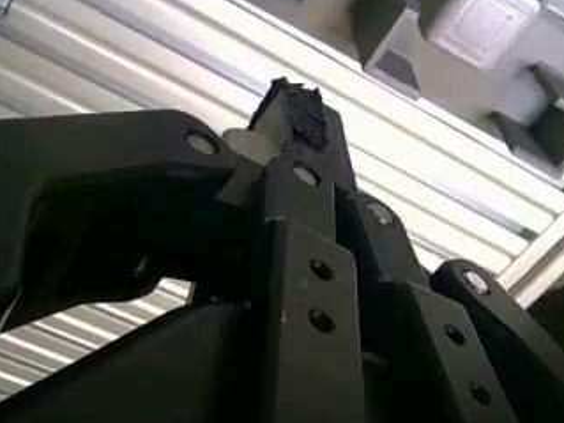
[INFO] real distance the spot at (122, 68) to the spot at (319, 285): 12.3 inches
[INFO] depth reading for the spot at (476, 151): 16.1 inches
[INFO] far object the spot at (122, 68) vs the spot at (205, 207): the spot at (122, 68)
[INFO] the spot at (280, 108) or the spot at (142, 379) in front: the spot at (142, 379)
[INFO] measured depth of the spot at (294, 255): 3.6 inches
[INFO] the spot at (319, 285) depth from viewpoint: 3.5 inches
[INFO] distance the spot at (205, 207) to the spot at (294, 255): 0.8 inches
